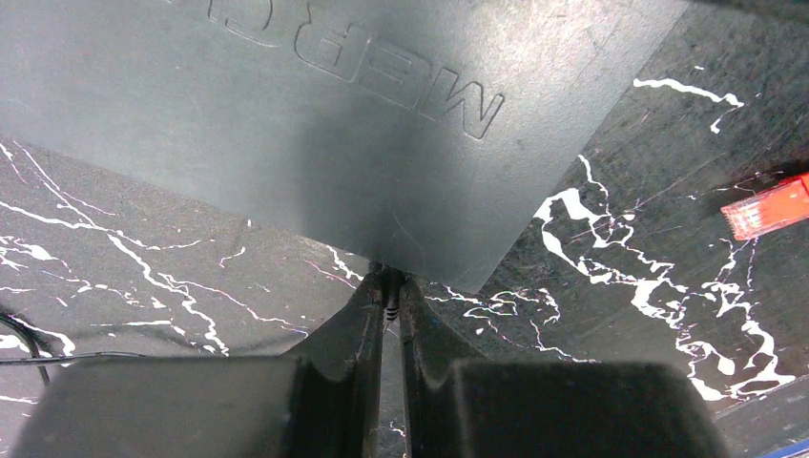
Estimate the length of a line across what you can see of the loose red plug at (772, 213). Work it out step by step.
True size ≈ 1.3 cm
Edge pixels: (764, 190), (778, 229)
Size in the image = √((778 - 764)² + (229 - 190)²) = 41 px
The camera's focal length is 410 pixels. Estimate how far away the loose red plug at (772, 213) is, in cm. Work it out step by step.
Depth = focal length × true size / size in the image = 410 × 1.3 / 41 = 13.0 cm
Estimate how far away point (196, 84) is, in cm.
8.8
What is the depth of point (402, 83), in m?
0.089
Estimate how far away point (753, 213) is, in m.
0.128
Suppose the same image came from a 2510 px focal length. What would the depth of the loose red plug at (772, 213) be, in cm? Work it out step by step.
Depth = focal length × true size / size in the image = 2510 × 1.3 / 41 = 79.6 cm
